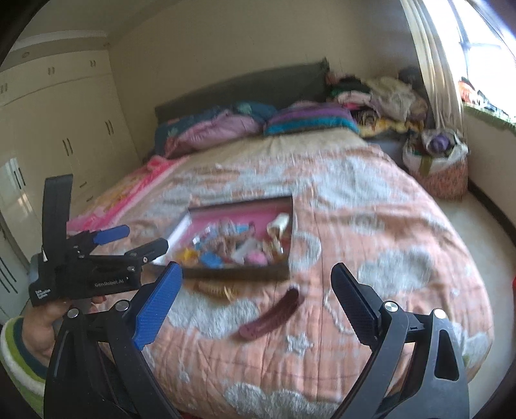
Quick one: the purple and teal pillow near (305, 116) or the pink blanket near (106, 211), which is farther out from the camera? the purple and teal pillow
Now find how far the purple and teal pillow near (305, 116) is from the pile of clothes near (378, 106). 75.4 centimeters
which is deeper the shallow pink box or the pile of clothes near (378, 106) the pile of clothes
